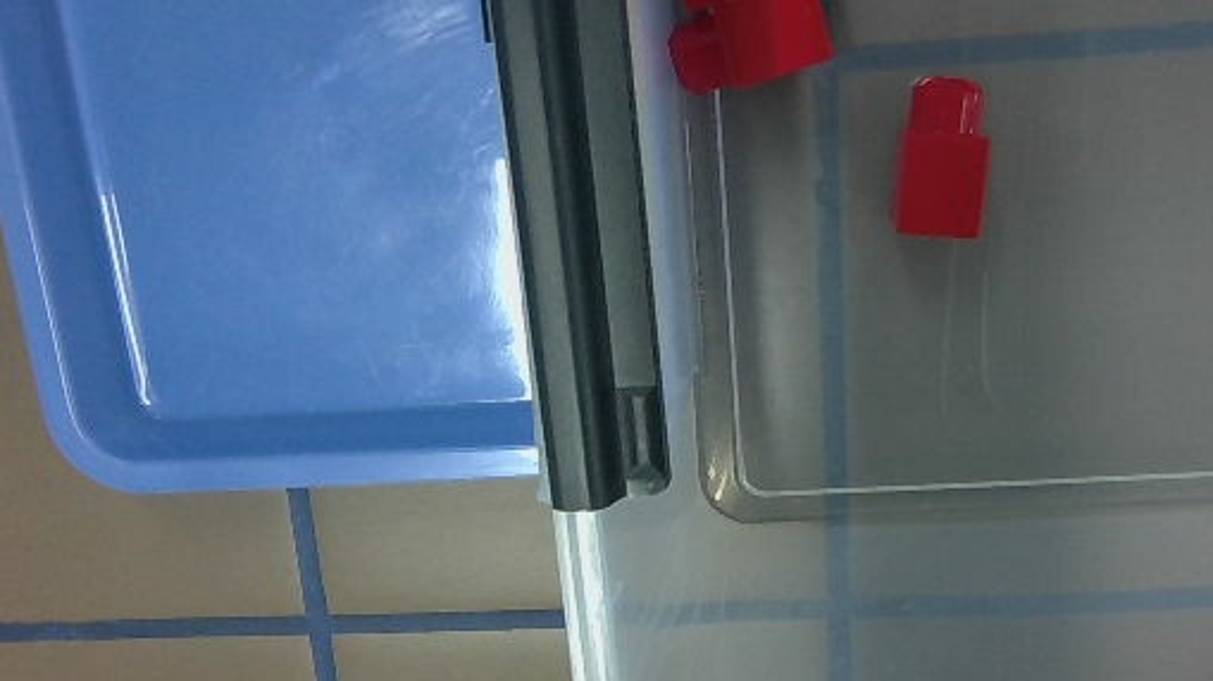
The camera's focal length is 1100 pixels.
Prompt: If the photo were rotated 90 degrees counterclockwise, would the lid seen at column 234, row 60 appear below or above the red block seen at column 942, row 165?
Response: below

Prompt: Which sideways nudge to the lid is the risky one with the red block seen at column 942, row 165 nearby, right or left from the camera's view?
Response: right

